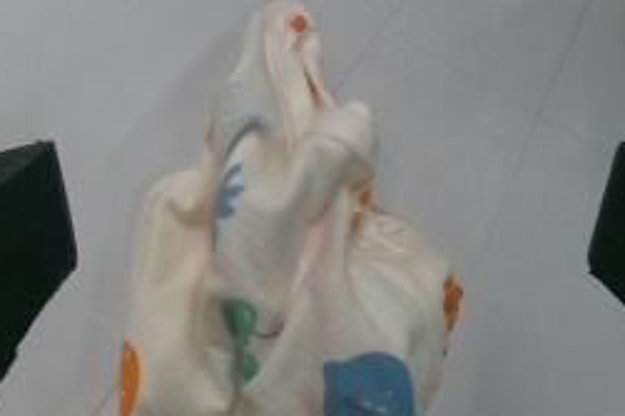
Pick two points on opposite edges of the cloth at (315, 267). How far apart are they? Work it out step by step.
Physical size ≈ 10.9 cm
Opposite edges: (135, 245), (456, 285)
Apparent size = √((456 − 135)² + (285 − 245)²) = 323 px
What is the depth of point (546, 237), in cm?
23.6
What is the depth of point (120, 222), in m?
0.202
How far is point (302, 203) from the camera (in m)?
0.160
